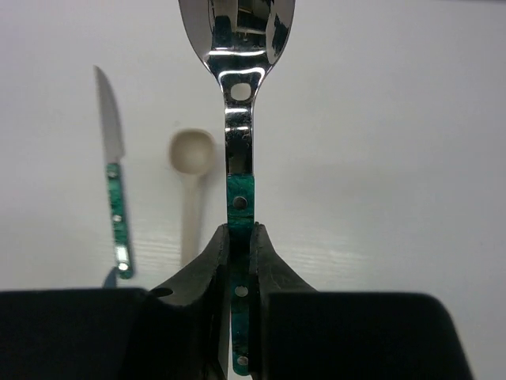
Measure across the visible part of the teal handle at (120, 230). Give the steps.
True size ≈ 11.6 cm
Edge pixels: (112, 164), (126, 279)
Size in the image = √((126 - 112)² + (279 - 164)²) = 116 px
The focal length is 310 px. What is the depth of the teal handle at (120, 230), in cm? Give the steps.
Depth = focal length · true size / size in the image = 310 · 11.6 / 116 = 31.0 cm
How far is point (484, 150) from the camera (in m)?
0.33
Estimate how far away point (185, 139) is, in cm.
30.2
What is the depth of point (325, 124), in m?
0.34
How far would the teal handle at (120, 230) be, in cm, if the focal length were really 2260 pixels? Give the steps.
Depth = focal length · true size / size in the image = 2260 · 11.6 / 116 = 226.0 cm
